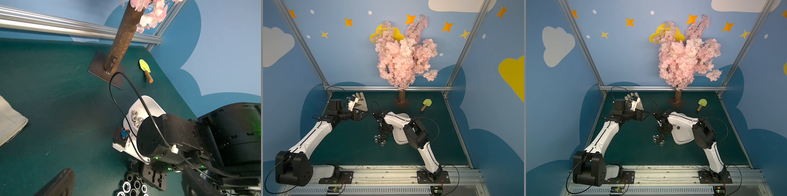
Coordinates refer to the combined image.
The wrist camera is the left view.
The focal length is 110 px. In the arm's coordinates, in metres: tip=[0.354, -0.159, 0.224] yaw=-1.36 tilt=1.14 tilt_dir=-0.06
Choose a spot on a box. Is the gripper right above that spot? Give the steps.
Box: pixel (149, 101)
Where the gripper would land: (81, 178)
Gap right in the picture ≈ 0.188 m
Gap up in the picture ≈ 0.234 m
Picture right, in the arm's axes = (cos(yaw), sin(yaw)) = (cos(-1.36), sin(-1.36)) = (0.209, -0.978)
Picture up, in the arm's axes = (-sin(yaw), cos(yaw)) = (0.978, 0.209)
Move = gap right × picture right + gap up × picture up = 0.188 × (0.209, -0.978) + 0.234 × (0.978, 0.209) = (0.268, -0.135) m
Target = tip + move = (0.354, -0.159) + (0.268, -0.135) = (0.622, -0.294) m
Distance to move = √(0.268² + (-0.135)²) = 0.300 m
Lined up (within 0.02 m)? 0.300 ≥ 0.02, so no
